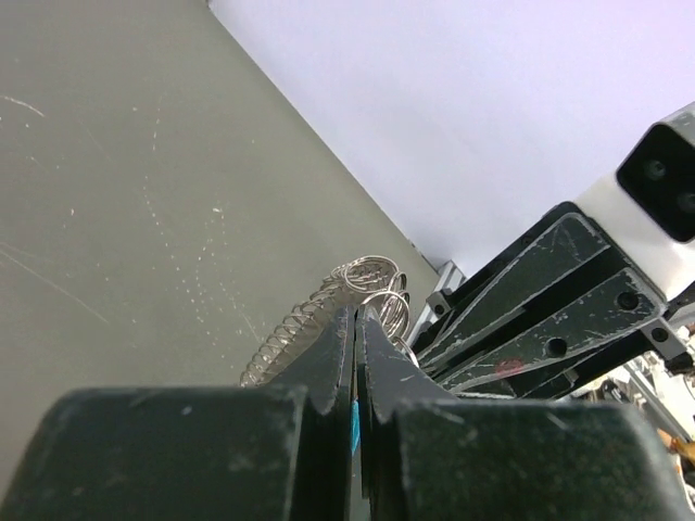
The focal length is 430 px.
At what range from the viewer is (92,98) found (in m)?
0.500

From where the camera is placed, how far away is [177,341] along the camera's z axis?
414mm

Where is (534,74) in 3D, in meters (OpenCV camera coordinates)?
(0.286, -0.294, 0.660)

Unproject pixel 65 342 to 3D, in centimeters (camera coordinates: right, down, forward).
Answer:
(-24.0, 6.8, 35.1)

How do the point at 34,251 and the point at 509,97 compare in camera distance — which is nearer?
the point at 34,251

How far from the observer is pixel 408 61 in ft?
2.392

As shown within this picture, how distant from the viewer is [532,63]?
0.655 m

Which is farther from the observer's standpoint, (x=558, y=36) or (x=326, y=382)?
(x=558, y=36)

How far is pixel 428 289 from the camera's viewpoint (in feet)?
2.533

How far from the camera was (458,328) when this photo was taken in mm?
177

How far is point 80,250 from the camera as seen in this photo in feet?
1.308

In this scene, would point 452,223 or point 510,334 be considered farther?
point 452,223

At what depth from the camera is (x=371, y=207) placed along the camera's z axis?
78.8cm

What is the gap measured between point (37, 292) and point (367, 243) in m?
0.469

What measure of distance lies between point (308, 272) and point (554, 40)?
1.658 ft

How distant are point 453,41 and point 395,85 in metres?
0.119

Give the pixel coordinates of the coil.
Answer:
(288, 340)

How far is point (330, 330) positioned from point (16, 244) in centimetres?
38.1
